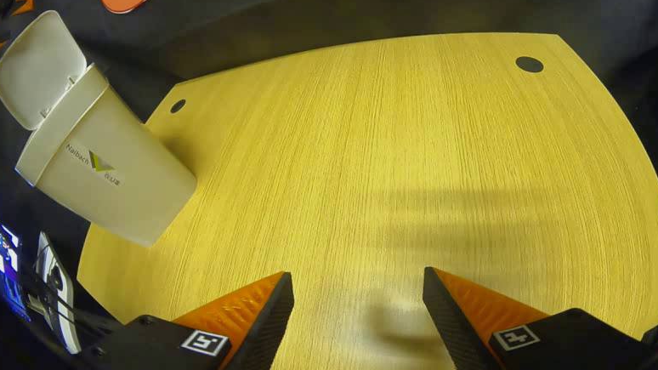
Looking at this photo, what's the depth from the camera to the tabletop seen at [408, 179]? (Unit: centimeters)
It's about 30.2 centimeters away.
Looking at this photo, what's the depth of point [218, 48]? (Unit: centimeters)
It's about 52.8 centimeters away.
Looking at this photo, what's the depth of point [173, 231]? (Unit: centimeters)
It's about 37.8 centimeters away.
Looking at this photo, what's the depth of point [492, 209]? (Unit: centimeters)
It's about 24.8 centimeters away.
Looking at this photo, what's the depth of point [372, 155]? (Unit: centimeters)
It's about 33.6 centimeters away.
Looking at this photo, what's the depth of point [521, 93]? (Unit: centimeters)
It's about 30.6 centimeters away.
